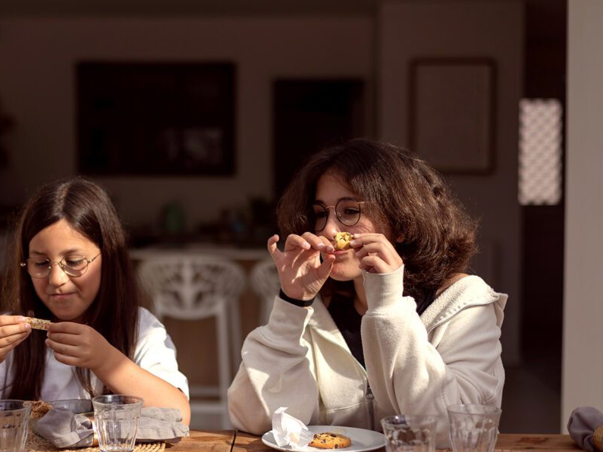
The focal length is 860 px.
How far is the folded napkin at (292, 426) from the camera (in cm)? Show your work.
Edges: (284, 407), (284, 448)
Real span ≈ 6.9 cm
Apparent span = 448 - 407 = 41 px
Depth = focal length * real span / apparent span = 860 * 6.9 / 41 = 144.7 cm
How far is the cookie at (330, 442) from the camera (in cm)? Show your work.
Edges: (310, 441), (351, 441)
Real span ≈ 6.9 cm
Apparent span = 351 - 310 = 41 px
Depth = focal length * real span / apparent span = 860 * 6.9 / 41 = 144.7 cm
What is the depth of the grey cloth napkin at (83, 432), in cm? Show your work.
Edges: (32, 429), (188, 427)
Real span ≈ 25.9 cm
Apparent span = sqrt((188 - 32)^2 + (429 - 427)^2) = 156 px
Depth = focal length * real span / apparent span = 860 * 25.9 / 156 = 142.8 cm
